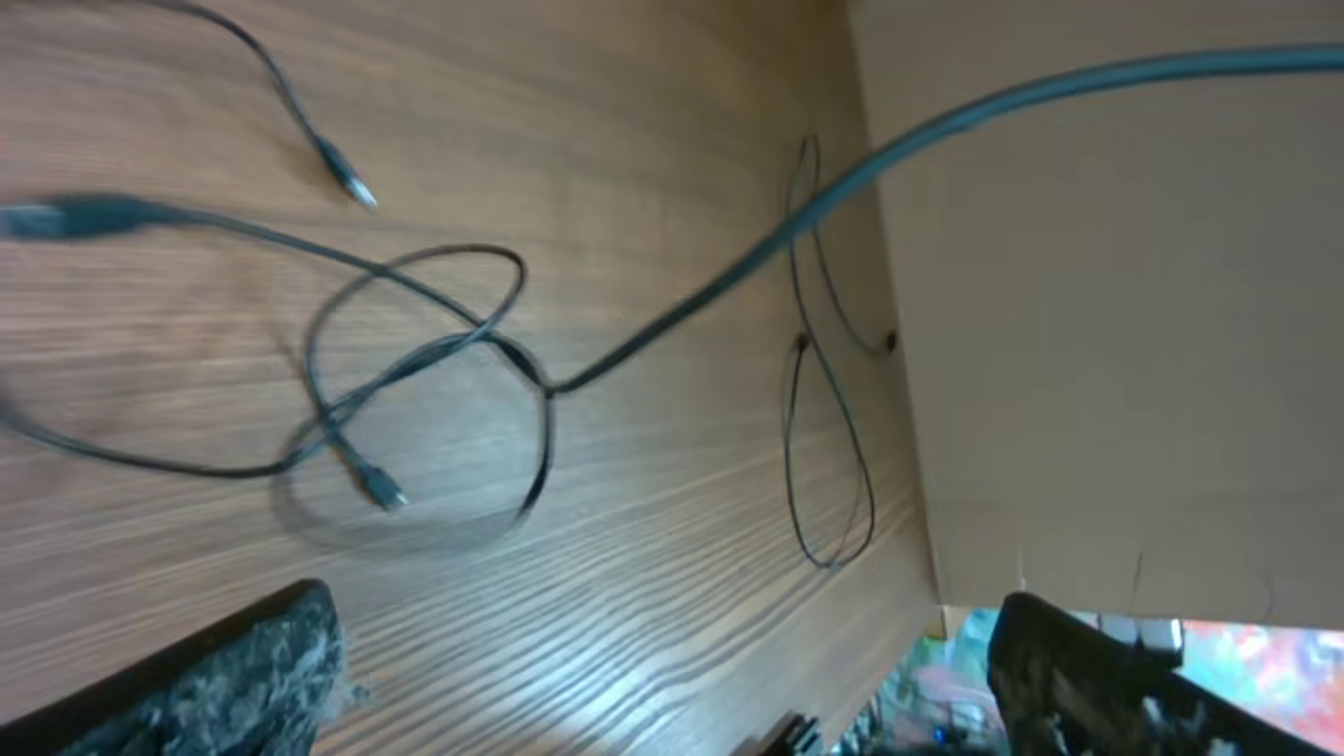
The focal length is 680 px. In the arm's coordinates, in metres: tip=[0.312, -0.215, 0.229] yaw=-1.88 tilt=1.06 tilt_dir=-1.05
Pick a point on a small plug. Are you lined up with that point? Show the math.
Small plug: pixel (385, 492)
Going straight down, the gripper lands at: (158, 572)
Gap right in the image ≈ 0.083 m
Gap up in the image ≈ 0.035 m
Image right, in the arm's axes = (cos(yaw), sin(yaw)) = (cos(-1.88), sin(-1.88)) = (-0.304, -0.953)
Image up, in the arm's axes = (-sin(yaw), cos(yaw)) = (0.953, -0.304)
Move = gap right * image right + gap up * image up = 0.083 * (-0.304, -0.953) + 0.035 * (0.953, -0.304) = (0.008, -0.090) m
New position = tip + move = (0.312, -0.215) + (0.008, -0.090) = (0.320, -0.305) m
Length of the move = sqrt(0.008^2 + (-0.090)^2) = 0.090 m
Lined up (within 0.02 m)? 0.090 >= 0.02, so no
